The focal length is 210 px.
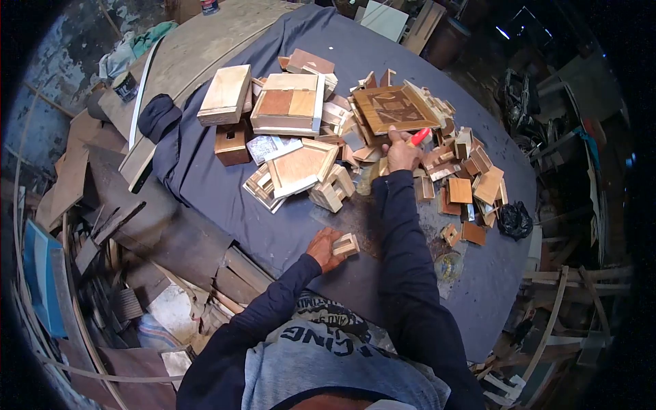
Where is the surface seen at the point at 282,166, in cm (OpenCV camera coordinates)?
(-9.6, -10.2, 51.6)

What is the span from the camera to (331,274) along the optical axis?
56.2cm

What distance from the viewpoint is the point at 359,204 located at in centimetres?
60.8

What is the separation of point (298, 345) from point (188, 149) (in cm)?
62.5

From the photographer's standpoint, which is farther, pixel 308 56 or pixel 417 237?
pixel 308 56

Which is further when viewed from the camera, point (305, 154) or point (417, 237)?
point (305, 154)

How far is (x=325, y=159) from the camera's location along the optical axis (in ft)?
1.588

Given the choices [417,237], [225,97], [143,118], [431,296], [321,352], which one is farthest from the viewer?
[143,118]

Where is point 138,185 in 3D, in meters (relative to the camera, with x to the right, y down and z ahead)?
(-0.606, -0.072, 0.502)

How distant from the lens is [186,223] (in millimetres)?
915

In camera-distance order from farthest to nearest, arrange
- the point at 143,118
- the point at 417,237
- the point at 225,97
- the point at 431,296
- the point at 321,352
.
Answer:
the point at 143,118, the point at 225,97, the point at 417,237, the point at 431,296, the point at 321,352

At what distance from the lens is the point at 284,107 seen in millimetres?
471

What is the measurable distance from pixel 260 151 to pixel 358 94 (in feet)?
0.991

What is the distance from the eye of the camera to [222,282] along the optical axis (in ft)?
3.448

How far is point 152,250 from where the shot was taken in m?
0.805

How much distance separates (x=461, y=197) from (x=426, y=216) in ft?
0.453

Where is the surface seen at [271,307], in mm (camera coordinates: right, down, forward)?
(-98, 201, 379)

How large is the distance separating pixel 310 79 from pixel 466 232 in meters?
0.729

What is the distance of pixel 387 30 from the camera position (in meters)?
1.357

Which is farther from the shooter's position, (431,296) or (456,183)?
(456,183)

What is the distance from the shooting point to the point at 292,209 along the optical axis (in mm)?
575

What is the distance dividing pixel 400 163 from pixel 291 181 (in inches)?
9.82

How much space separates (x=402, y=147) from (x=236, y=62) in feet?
2.284
